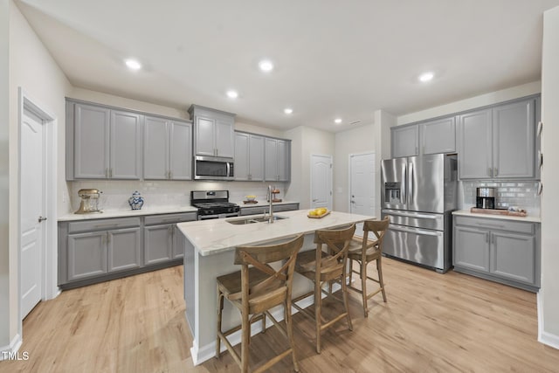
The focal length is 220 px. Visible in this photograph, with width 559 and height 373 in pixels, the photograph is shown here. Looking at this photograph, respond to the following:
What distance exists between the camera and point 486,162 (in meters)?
3.13

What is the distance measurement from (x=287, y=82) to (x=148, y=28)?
1653mm

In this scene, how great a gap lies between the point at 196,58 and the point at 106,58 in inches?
39.1

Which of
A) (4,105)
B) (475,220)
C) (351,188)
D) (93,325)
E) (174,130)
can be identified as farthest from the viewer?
(351,188)

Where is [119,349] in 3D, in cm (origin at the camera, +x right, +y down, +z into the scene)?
(-127, 130, 171)

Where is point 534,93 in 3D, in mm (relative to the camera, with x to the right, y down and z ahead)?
(3293, -1198, 2785)

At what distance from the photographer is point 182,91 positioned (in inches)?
127

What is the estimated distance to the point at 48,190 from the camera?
2406 mm

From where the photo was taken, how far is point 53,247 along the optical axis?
2.46m

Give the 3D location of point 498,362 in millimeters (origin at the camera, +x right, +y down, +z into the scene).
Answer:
(1615, 1303, 1590)

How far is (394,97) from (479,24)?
60.2 inches

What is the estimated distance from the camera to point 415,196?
3.45 metres

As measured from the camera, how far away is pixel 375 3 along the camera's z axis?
1.68m

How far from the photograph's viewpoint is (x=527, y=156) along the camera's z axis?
9.24 feet

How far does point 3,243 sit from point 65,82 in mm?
2263

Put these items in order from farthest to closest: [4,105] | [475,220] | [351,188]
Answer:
[351,188] > [475,220] > [4,105]

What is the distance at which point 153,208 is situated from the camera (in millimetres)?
3580

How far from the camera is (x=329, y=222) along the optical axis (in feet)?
7.39

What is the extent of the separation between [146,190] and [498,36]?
16.0 feet

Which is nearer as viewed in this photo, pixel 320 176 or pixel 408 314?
pixel 408 314

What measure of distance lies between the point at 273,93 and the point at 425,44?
1942mm

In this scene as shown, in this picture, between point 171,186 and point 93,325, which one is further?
point 171,186

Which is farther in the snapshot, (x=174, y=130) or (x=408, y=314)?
(x=174, y=130)
